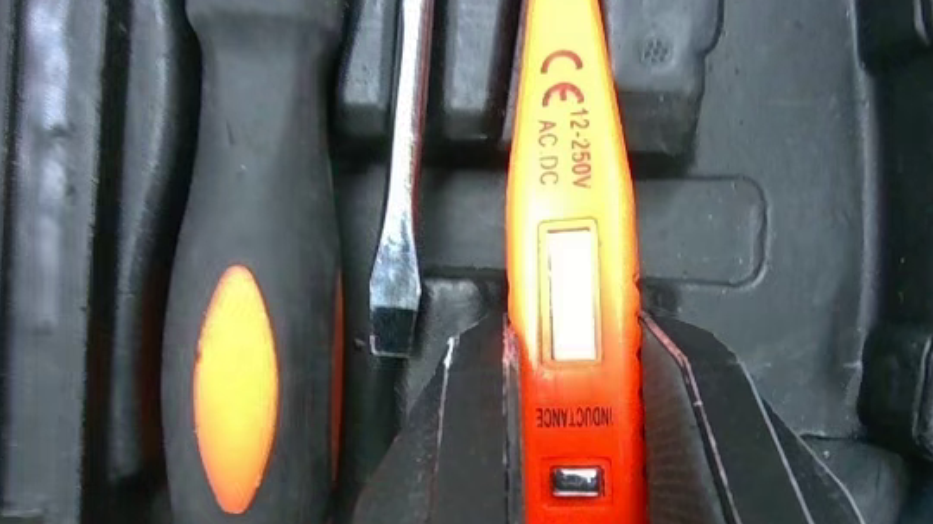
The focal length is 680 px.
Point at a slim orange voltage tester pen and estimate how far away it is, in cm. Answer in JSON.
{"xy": [567, 134], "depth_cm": 9.5}
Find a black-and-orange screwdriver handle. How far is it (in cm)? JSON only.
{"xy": [251, 324], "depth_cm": 9.5}
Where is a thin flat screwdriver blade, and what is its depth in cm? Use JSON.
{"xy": [398, 220], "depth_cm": 10.0}
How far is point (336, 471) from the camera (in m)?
0.11
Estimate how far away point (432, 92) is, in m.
0.10
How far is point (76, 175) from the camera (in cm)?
9.3
